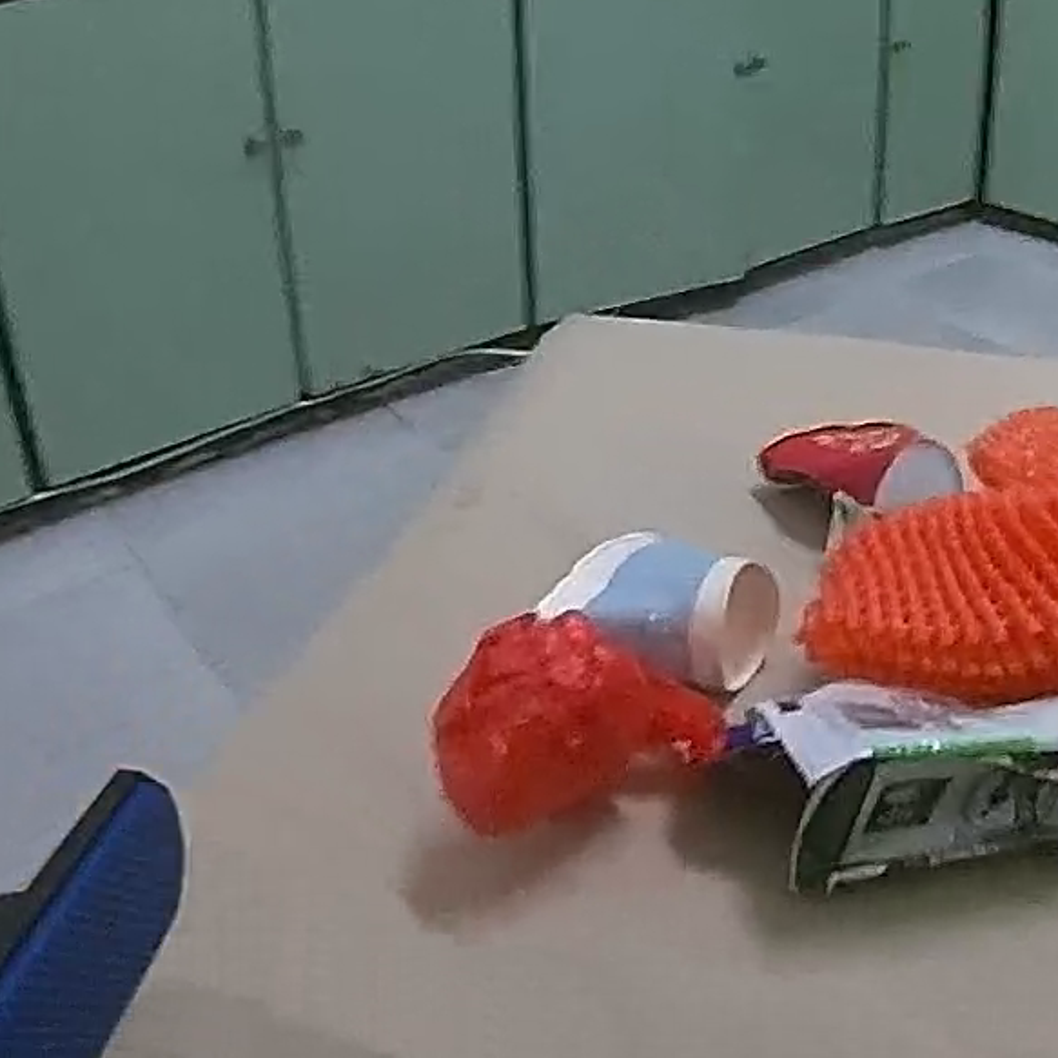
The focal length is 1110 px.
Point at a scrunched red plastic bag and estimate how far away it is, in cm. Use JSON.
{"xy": [552, 715], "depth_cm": 32.3}
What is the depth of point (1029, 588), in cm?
34.6
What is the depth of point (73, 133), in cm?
129.5
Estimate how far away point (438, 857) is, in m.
0.351
